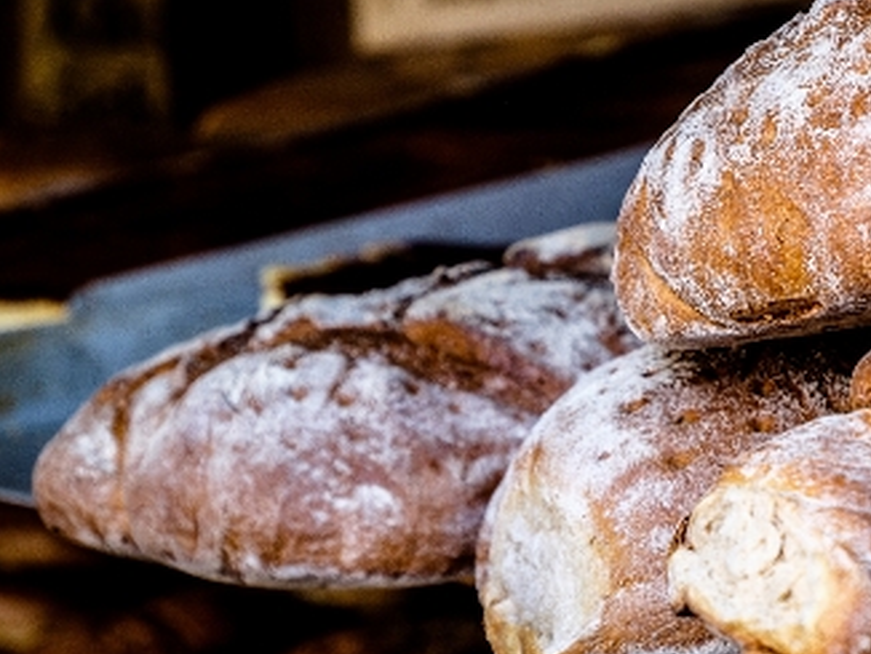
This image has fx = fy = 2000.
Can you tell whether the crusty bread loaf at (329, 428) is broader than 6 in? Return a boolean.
false
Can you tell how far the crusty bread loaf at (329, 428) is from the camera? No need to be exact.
about 29 in
